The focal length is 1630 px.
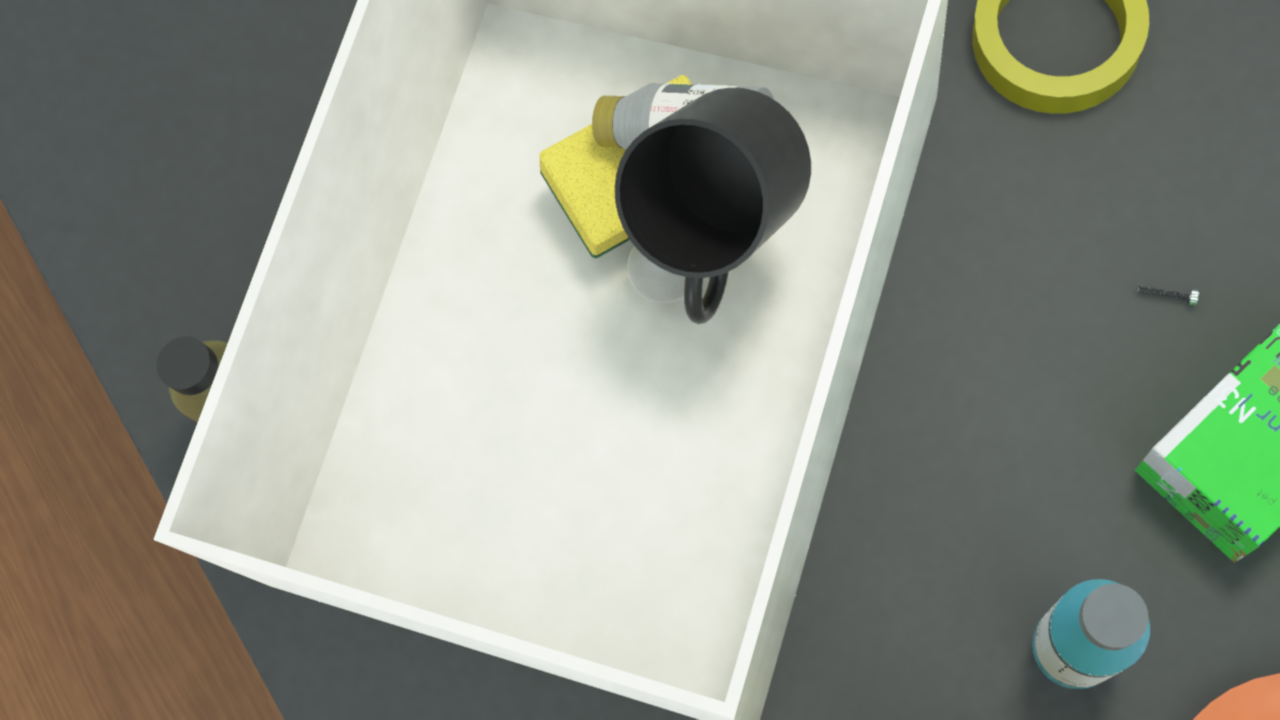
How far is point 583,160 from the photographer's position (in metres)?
0.956

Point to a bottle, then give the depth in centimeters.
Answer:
[1091,634], 76.3 centimeters

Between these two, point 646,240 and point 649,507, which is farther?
point 649,507

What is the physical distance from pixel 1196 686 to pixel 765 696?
0.770 ft

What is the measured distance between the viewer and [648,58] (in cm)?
102.8

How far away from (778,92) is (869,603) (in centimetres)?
32.0

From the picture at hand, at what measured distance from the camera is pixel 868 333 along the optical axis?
95.5 centimetres

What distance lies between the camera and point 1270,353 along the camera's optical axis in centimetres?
87.3

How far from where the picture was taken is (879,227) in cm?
83.0

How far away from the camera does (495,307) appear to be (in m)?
0.996

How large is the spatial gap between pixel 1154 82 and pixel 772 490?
13.41 inches

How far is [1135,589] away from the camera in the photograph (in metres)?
0.906

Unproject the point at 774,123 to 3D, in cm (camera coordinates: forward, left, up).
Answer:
(84.9, -7.0, 12.3)

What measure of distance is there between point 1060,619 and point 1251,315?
0.826 ft

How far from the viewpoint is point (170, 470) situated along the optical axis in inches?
39.26

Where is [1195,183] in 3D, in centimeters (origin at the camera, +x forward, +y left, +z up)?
(96.5, -32.9, 10.5)

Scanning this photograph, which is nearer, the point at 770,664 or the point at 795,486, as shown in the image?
the point at 795,486

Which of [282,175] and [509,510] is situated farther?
[282,175]

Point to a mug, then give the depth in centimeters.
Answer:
[712, 188], 90.0 centimeters
